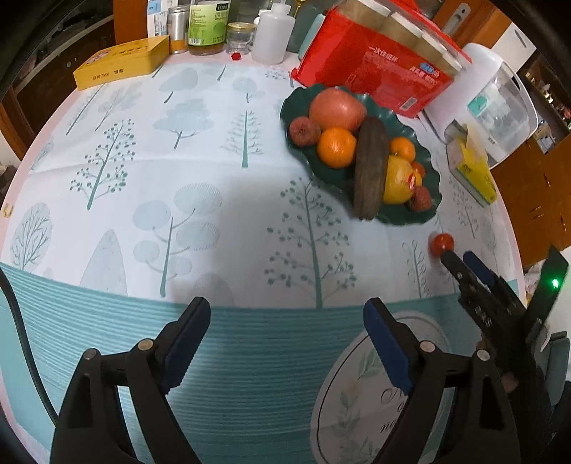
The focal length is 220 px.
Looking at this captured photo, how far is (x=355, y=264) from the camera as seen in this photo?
0.201m

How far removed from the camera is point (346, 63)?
0.768 ft

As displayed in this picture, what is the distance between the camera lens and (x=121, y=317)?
132 mm

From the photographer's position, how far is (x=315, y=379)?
0.155m

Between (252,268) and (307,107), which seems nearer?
(252,268)

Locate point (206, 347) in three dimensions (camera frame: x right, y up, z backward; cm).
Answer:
(-5.8, -7.9, -14.5)

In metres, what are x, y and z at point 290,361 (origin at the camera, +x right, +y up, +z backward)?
(0.005, -0.095, -0.156)

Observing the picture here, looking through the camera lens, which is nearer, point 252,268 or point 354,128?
point 252,268

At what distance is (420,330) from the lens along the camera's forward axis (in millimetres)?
194

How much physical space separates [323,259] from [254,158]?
123 mm

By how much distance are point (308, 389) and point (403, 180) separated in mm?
213

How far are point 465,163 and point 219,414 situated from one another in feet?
1.695

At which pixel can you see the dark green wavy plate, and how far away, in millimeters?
(434, 178), 262 millimeters

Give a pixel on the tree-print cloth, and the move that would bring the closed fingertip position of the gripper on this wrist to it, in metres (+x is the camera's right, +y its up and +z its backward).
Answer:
[200, 171], offset (-0.081, 0.103, -0.063)

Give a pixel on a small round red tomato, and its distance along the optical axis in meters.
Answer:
(441, 243), 0.217 meters

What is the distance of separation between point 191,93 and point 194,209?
19.2cm

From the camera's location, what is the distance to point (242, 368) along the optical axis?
0.146 metres

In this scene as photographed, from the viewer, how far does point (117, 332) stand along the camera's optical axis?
12.7cm

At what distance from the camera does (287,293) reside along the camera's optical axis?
0.176 metres

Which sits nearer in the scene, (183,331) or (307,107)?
(183,331)
